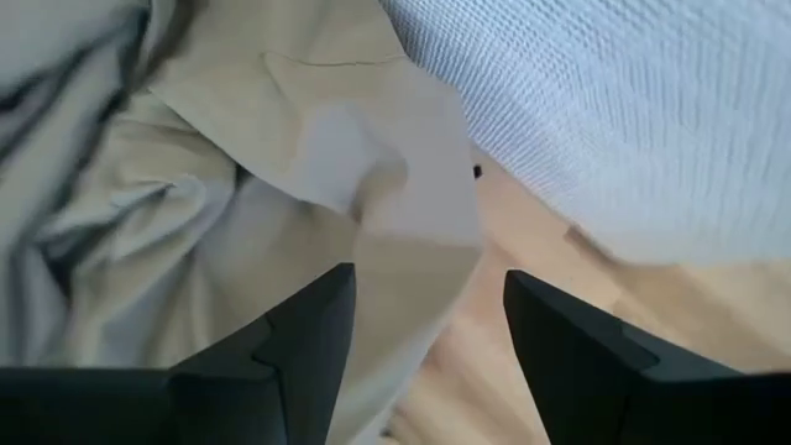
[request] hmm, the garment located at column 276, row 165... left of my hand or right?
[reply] Left
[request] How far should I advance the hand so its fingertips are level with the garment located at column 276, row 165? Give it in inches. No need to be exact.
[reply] Around 3 in
